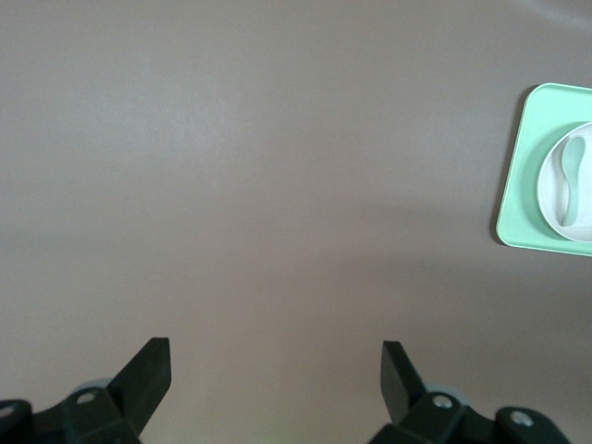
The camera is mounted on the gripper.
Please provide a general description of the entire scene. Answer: The photograph shows a mostly empty, greyish surface viewed from above. At the right edge, partly out of view, a light green tray holds a round white dish with a pale green utensil resting in it. Two dark gripper fingers extend into view from the bottom of the image.
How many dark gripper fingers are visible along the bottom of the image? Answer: Two dark gripper fingers are visible.
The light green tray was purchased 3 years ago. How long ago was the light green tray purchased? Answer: 3 years ago
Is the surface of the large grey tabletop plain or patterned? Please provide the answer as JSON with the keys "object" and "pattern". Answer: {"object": "tabletop", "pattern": "plain"}
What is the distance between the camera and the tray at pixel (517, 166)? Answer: 590 mm
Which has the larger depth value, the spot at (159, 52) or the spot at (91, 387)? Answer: The spot at (159, 52)
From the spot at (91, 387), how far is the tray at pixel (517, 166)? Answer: 660 mm
